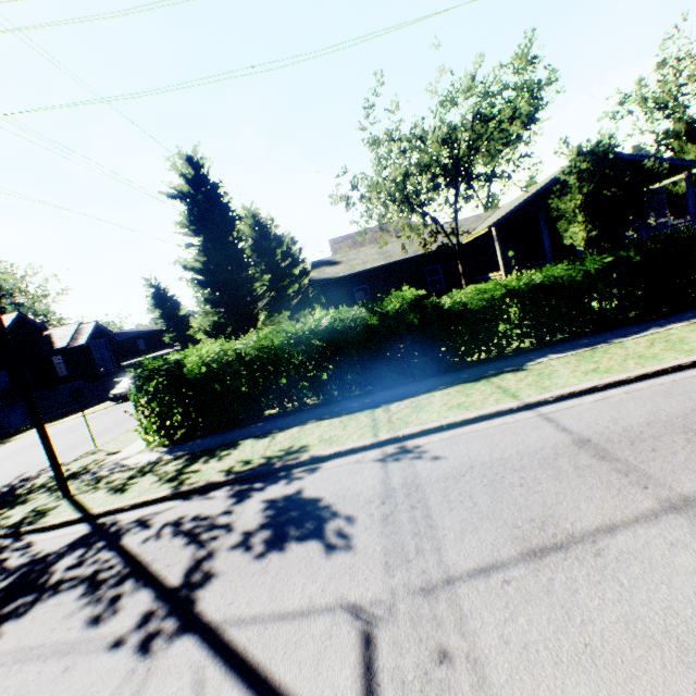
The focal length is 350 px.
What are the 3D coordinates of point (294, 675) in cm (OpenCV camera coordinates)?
(-41, 249, 264)

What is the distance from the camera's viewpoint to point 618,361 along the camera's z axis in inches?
270

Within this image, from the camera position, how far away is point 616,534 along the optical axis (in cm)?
310

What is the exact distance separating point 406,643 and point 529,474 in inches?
99.0

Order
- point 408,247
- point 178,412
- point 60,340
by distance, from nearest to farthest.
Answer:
point 178,412
point 408,247
point 60,340

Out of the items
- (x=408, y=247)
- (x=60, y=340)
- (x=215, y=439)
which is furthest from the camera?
(x=60, y=340)

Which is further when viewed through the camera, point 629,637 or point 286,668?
point 286,668

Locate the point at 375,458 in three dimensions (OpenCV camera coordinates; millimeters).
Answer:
(468, 1865, 5879)

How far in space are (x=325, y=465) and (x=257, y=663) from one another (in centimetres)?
336

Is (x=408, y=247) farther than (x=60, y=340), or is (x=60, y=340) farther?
(x=60, y=340)

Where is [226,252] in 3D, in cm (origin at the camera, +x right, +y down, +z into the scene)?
(-540, -424, 1550)

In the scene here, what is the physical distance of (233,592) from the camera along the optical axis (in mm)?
3689

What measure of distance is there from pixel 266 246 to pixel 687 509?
80.2 ft

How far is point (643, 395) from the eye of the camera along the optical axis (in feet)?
18.0

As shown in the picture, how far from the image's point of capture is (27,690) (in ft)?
10.4

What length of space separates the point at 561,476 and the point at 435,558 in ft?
6.12

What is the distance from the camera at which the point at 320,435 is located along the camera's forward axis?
24.1 ft

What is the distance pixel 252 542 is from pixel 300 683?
6.87ft

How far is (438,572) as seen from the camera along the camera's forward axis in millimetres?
3213

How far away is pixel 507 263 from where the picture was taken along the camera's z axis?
33062mm

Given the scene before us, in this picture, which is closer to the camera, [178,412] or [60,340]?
[178,412]

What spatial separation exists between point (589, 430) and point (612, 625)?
10.1ft

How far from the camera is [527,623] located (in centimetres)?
255
